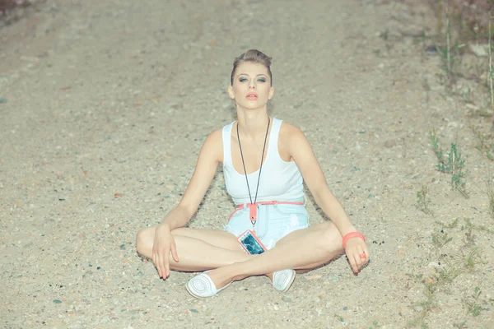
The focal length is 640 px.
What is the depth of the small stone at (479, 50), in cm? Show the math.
Endpoints: (469, 49), (487, 49)
Real size ≈ 19.5 cm
Size in the image = 487 - 469 = 18 px
Depth = focal length · real size / size in the image = 640 · 19.5 / 18 = 693.3 cm
